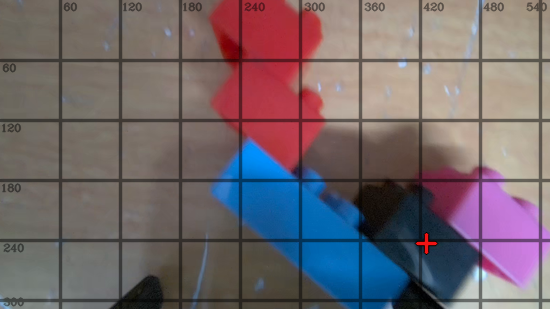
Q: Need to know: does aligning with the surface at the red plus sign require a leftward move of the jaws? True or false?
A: False.
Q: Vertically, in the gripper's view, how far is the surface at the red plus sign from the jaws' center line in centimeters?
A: Shift 3.2 cm up to line up.
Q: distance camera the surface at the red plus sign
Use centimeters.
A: About 7.2 cm from the camera.
